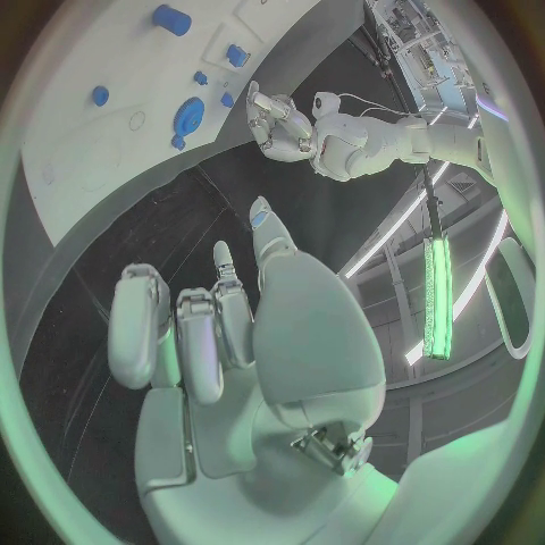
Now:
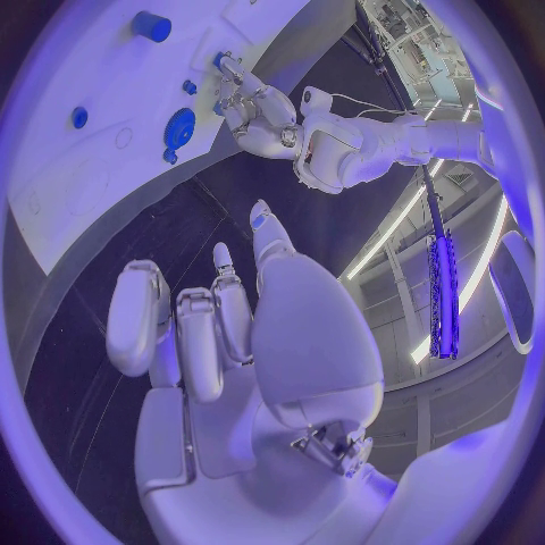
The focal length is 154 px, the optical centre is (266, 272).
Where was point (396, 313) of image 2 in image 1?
[393, 315]
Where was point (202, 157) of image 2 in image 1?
[208, 146]
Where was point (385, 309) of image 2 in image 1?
[382, 310]
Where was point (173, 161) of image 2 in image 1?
[180, 147]
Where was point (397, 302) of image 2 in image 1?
[394, 304]
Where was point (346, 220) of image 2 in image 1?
[346, 219]
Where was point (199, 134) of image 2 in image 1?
[206, 123]
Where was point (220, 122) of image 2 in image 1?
[227, 112]
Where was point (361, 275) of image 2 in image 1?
[359, 275]
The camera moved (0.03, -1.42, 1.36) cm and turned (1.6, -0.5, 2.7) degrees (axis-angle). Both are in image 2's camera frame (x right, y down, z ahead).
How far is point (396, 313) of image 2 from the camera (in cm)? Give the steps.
In image 1: (393, 315)
Lens distortion: too large to triangulate
Estimated depth ≈ 219.1 cm
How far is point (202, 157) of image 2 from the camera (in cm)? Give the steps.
In image 1: (208, 146)
Lens distortion: too large to triangulate
Estimated depth ≈ 34.9 cm
